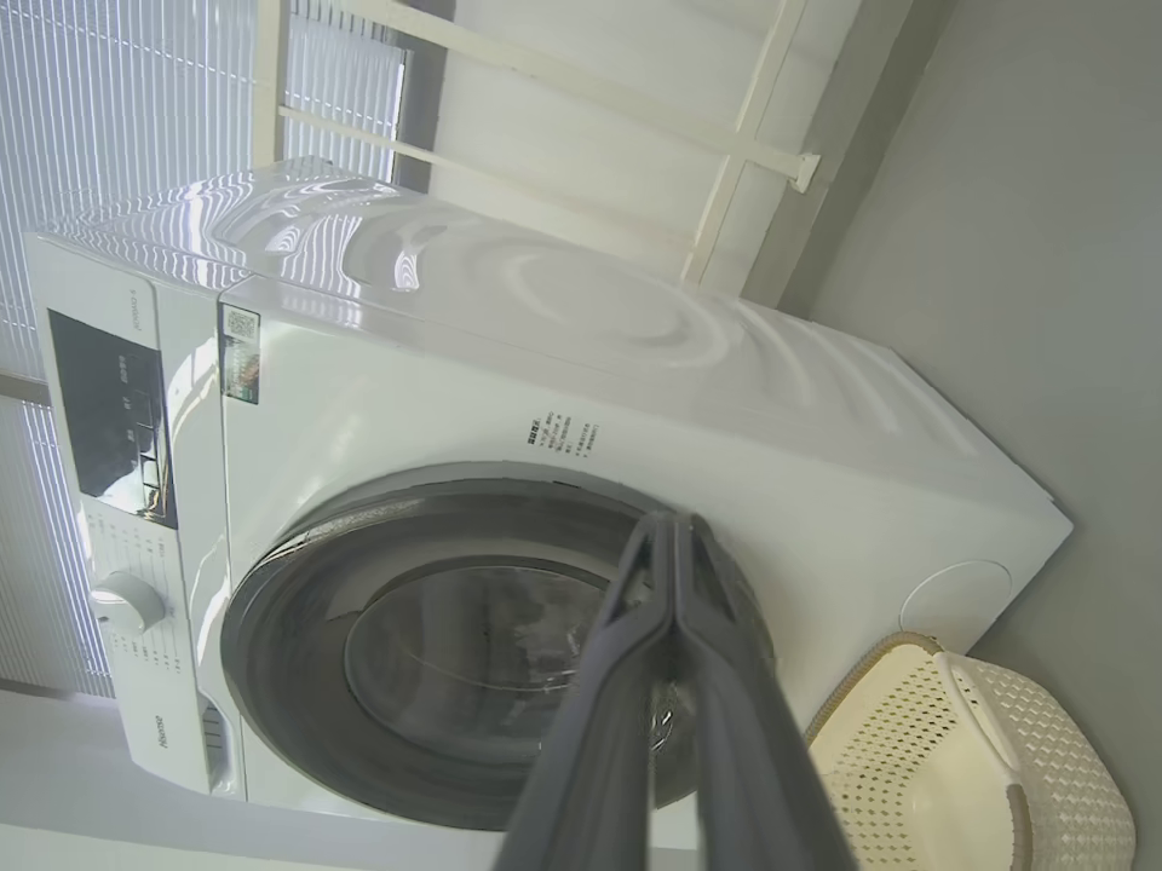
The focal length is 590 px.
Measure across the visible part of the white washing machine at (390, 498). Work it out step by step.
Actual size ≈ 91.1 cm
Edges: (89, 571), (913, 373)
Apparent size = √((913 - 89)² + (571 - 373)²) = 847 px
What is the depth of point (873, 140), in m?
1.067
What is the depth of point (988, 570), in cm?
54.1
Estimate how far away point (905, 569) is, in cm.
53.1
